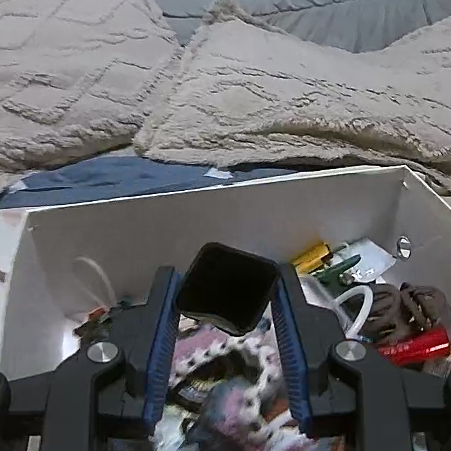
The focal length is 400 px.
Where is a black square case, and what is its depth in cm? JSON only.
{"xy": [226, 284], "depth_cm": 11.6}
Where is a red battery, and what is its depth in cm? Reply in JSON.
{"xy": [415, 345], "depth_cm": 20.2}
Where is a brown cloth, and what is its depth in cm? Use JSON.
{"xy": [412, 304], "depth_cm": 23.3}
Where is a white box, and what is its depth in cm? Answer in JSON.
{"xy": [214, 204], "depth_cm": 28.2}
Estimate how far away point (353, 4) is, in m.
0.80
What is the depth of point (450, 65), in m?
0.58
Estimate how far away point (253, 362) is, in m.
0.19
